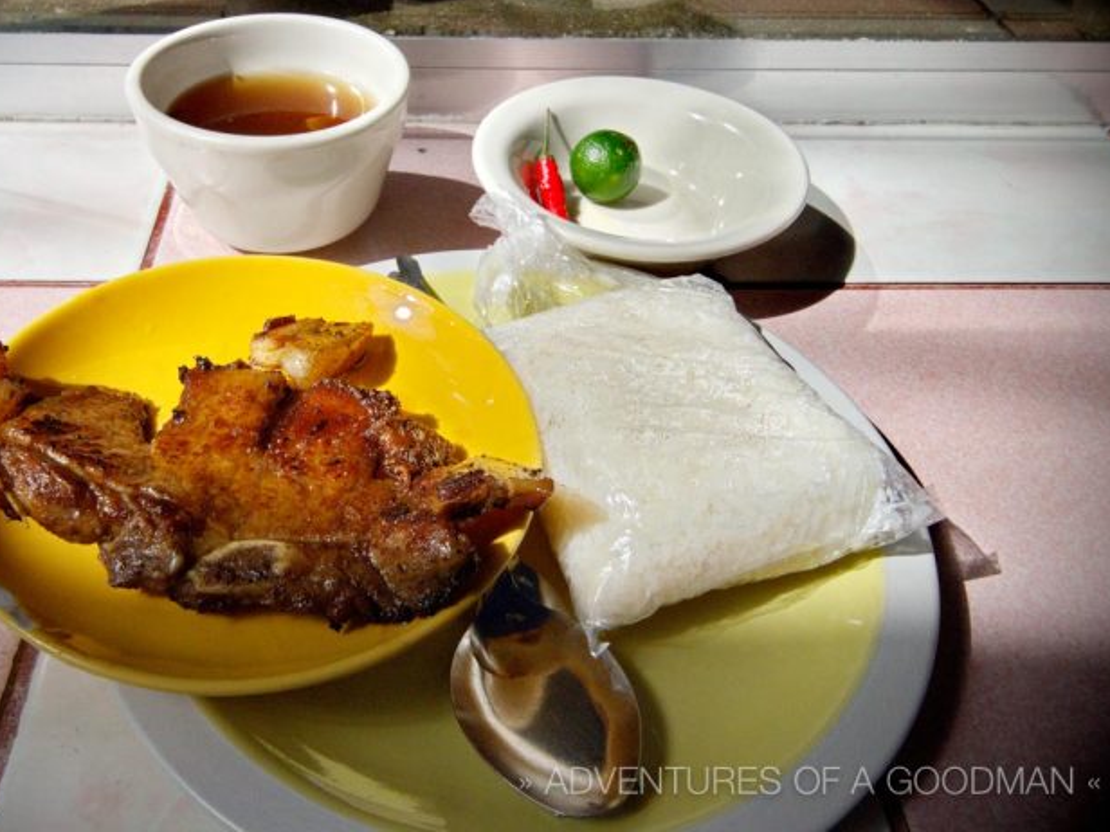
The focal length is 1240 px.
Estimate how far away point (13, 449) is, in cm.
29.5
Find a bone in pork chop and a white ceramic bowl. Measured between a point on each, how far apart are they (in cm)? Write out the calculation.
Bone in pork chop: at (235, 485), depth ≈ 29.4 cm
White ceramic bowl: at (682, 166), depth ≈ 46.1 cm
Difference in the image plane ≈ 17.2 cm
Depth difference = 46.1 − 29.4 = 16.7 cm
Total distance = √(difference in the image plane² + depth difference²) = √(17.2² + 16.7²) = 24.0 cm
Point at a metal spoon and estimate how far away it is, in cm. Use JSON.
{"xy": [541, 688], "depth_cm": 28.9}
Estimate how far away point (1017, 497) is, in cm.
35.9
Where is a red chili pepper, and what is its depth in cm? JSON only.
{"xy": [546, 179], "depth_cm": 43.9}
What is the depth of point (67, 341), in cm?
33.3
